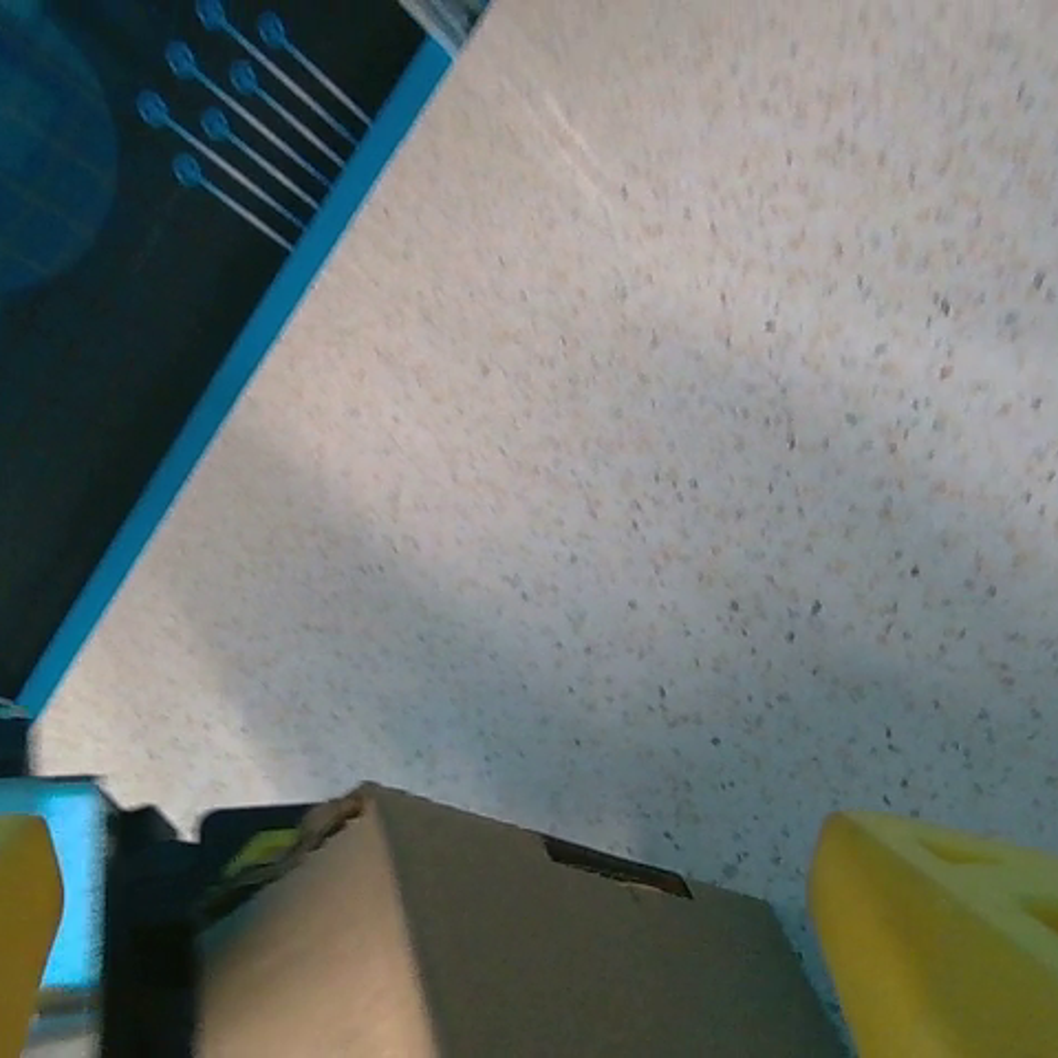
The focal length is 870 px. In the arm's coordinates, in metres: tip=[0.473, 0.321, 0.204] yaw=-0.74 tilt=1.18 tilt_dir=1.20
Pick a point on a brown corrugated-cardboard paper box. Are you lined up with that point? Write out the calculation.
Brown corrugated-cardboard paper box: at (439, 931)
Spot straight below the gripper: (929, 992)
Gap right in the image ≈ -0.034 m
Gap up in the image ≈ 0.000 m
Image right, in the arm's axes = (cos(yaw), sin(yaw)) = (cos(-0.74), sin(-0.74)) = (0.738, -0.674)
Image up, in the arm's axes = (-sin(yaw), cos(yaw)) = (0.674, 0.738)
Move = gap right × image right + gap up × image up = -0.034 × (0.738, -0.674) + 0.000 × (0.674, 0.738) = (-0.025, 0.023) m
New position = tip + move = (0.473, 0.321) + (-0.025, 0.023) = (0.448, 0.344) m
Length of the move = √((-0.025)² + 0.023²) = 0.034 m
Lined up (within 0.02 m)? 0.034 ≥ 0.02, so no
